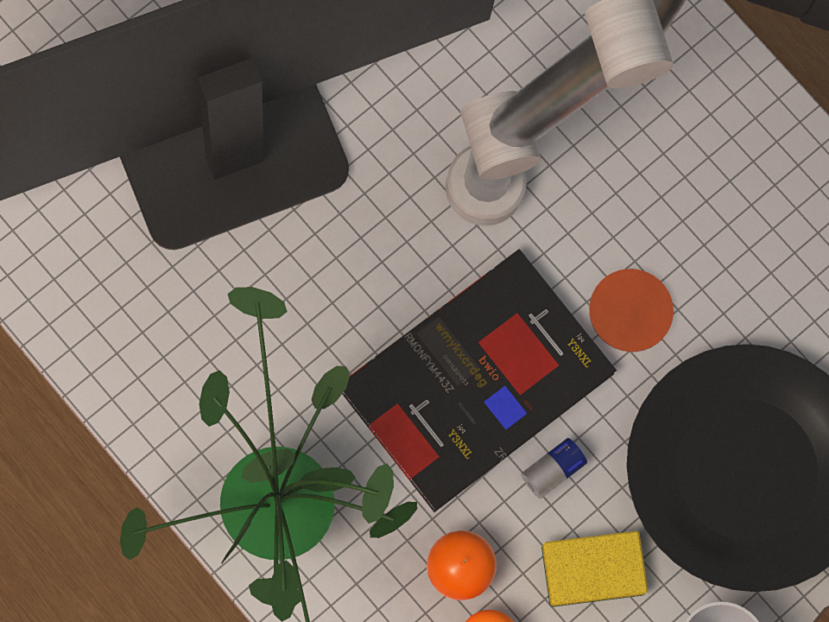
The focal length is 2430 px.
<question>What is the distance between the point at (21, 195) and the battery at (553, 468), measured point to point?</question>
<answer>0.62 m</answer>
<question>Camera-to-coaster at (631, 310) range?</question>
<answer>2.53 m</answer>
<question>Tell me the distance from the camera to the monitor at (212, 90).</question>
<answer>2.27 m</answer>
<question>Can you tell if the plate at (737, 467) is more than 1.3 m away from the camera? Write 1 for yes and 0 for no.</question>
<answer>1</answer>
<question>Judging by depth only, is the point at (673, 39) nearer to the viewer than the point at (150, 539)? Write 1 for yes and 0 for no.</question>
<answer>1</answer>
<question>How far is the battery at (553, 468) from me, looking through this camera?</question>
<answer>2.46 m</answer>
